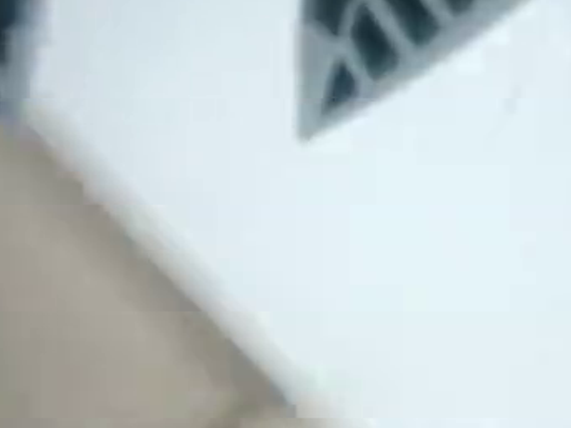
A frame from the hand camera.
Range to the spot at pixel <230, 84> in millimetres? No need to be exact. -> Somewhere near 280mm.
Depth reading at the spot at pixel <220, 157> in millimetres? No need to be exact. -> Its depth is about 275mm.
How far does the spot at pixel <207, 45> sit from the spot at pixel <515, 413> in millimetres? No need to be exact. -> Roughly 174mm in a straight line.
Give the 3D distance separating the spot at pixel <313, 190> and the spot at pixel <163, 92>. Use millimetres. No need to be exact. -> 63mm
